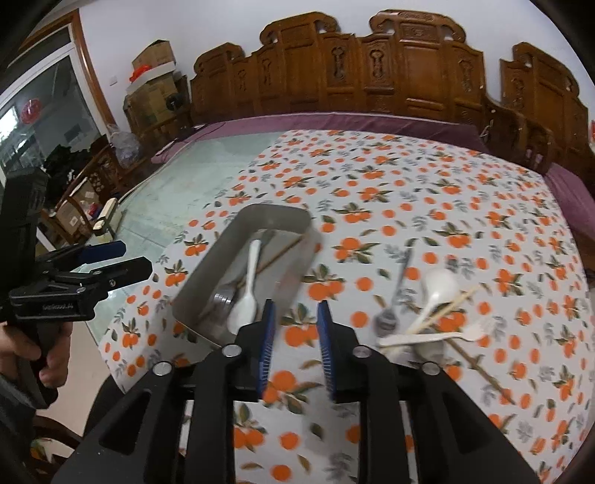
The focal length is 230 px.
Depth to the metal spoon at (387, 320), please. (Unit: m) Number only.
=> 0.242
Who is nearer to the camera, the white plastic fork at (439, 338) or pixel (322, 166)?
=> white plastic fork at (439, 338)
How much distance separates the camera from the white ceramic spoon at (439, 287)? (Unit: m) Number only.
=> 0.230
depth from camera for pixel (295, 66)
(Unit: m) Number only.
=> 1.055
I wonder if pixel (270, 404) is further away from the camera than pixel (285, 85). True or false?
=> false
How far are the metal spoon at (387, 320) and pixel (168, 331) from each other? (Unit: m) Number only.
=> 0.300
